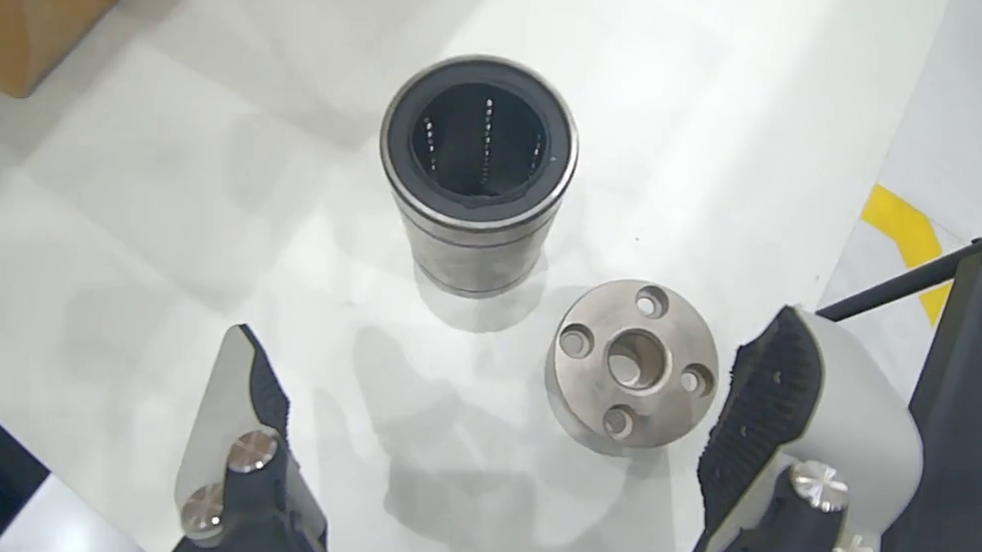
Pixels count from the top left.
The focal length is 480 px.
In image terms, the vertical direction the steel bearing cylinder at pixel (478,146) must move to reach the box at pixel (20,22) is up.
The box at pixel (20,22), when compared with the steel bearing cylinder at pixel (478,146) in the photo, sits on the left.
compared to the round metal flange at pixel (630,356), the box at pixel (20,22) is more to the left in this shot.
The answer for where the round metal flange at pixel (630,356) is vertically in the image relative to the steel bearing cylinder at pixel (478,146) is down.
